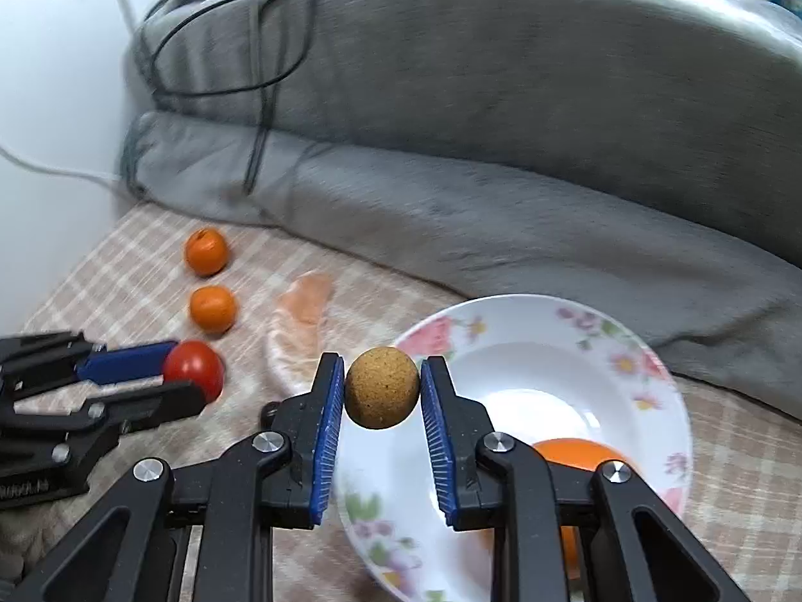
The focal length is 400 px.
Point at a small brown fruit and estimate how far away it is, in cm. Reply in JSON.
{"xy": [382, 389], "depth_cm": 11.4}
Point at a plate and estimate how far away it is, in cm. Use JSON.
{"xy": [657, 375], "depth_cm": 16.5}
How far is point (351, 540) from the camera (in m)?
0.140
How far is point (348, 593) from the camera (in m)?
0.146
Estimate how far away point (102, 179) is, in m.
0.393
